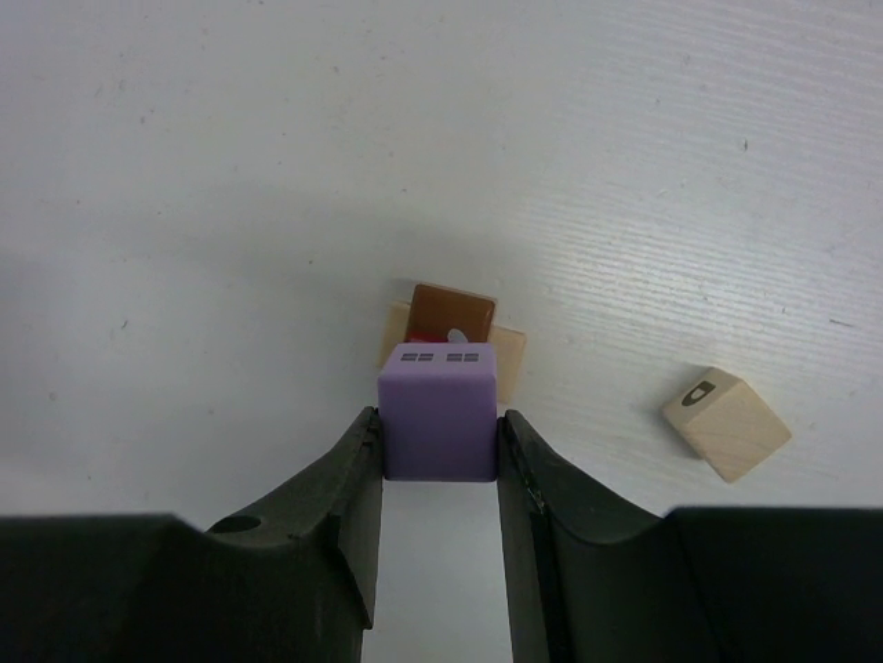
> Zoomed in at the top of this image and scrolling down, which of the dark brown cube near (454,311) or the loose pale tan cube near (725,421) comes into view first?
the dark brown cube
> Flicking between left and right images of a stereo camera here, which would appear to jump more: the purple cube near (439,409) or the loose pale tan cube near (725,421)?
the purple cube
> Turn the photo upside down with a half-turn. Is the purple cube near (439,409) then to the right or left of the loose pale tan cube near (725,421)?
right
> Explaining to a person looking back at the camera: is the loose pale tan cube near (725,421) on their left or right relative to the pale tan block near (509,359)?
left
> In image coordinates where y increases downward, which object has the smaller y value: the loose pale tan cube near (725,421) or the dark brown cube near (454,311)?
the dark brown cube
